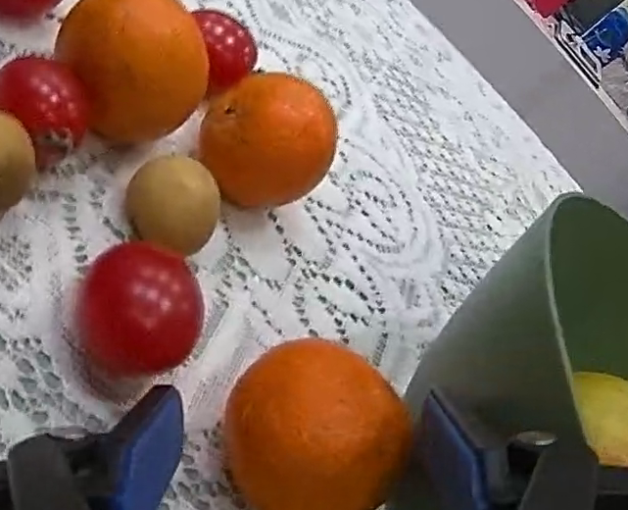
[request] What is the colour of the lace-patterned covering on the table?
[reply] White
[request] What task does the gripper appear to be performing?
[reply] Picking up an orange fruit
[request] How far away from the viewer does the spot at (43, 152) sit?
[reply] approximately 17.4 cm
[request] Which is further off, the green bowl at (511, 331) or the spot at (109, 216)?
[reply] the spot at (109, 216)
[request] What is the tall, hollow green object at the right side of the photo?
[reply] It is a green container with a yellow item inside.
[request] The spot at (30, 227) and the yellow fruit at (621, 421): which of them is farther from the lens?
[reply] the yellow fruit at (621, 421)
